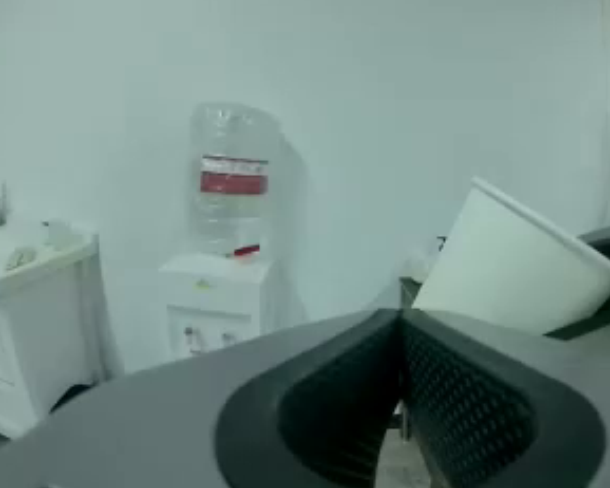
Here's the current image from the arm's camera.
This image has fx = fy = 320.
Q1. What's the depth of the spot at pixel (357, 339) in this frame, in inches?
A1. Depth: 3.8in.

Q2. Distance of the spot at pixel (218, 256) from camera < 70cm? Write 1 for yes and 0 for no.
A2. 0

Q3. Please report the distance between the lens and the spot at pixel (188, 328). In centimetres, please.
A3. It's about 95.7cm away.

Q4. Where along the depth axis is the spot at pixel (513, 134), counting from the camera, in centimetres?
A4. Its depth is about 101.3cm.

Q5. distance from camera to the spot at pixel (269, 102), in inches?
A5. The depth is 40.6in.

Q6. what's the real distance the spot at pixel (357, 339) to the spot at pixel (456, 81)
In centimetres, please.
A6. Approximately 120.1cm.

